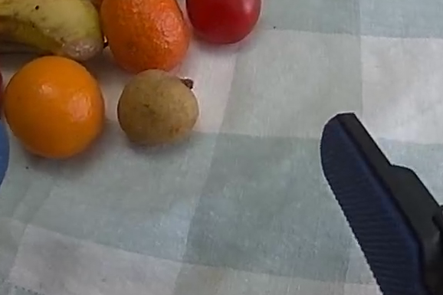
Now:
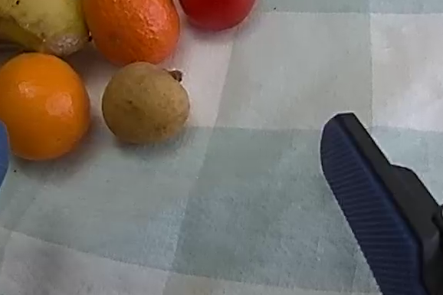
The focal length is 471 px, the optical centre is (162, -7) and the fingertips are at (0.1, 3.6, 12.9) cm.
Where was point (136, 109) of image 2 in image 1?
[153, 112]
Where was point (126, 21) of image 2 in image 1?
[143, 30]
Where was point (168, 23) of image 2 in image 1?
[181, 35]
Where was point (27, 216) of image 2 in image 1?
[42, 210]
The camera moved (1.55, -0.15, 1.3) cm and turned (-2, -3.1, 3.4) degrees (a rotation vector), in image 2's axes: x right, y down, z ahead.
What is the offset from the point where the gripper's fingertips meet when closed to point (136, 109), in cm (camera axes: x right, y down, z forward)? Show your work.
Same point in image 1: (153, 112)
Lens distortion: small
With the camera's turn undone = (153, 112) rotated by (2, 3.1, -3.4) degrees = (185, 94)
Disparity in x = 185 − 136 = 49 px
Pixels from centre = 185 − 162 = 23 px
Depth = (focal length × move right − pixels from centre × move ahead) ÷ disparity = (471 × 1.55 − 23 × 1.3) ÷ 49 = (730.05 − 29.9) ÷ 49 = 700.15 ÷ 49 = 14.3 cm
Right of the camera = (x − centre x) × depth ÷ focal length = (136 − 162) × 14.3 ÷ 471 = -0.8 cm
Down from the camera = (y − centre y) × depth ÷ focal length = (109 − (-7)) × 14.3 ÷ 471 = 3.5 cm
Offset = (right, down, depth) − fingertips = (-0.8, 3.5, 14.3) − (0.1, 3.6, 12.9) = (-0.9, -0.1, 1.4) cm
Would closing now pinch that exact spot? maybe
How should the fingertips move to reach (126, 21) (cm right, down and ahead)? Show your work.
Same point in image 1: (143, 30)
Lens distortion: small
With the camera's turn undone = (143, 30) rotated by (2, 3.1, -3.4) degrees = (170, 14)
Disparity in x = 170 − 126 = 44 px
Pixels from centre = 170 − 162 = 8 px
Depth = (focal length × move right − pixels from centre × move ahead) ÷ disparity = (471 × 1.55 − 8 × 1.3) ÷ 44 = (730.05 − 10.4) ÷ 44 = 719.65 ÷ 44 = 16.4 cm
Right of the camera = (x − centre x) × depth ÷ focal length = (126 − 162) × 16.4 ÷ 471 = -1.3 cm
Down from the camera = (y − centre y) × depth ÷ focal length = (21 − (-7)) × 16.4 ÷ 471 = 1.0 cm
Offset = (right, down, depth) − fingertips = (-1.3, 1.0, 16.4) − (0.1, 3.6, 12.9) = (-1.4, -2.6, 3.5) cm
Would closing now pinch that exact spot? no
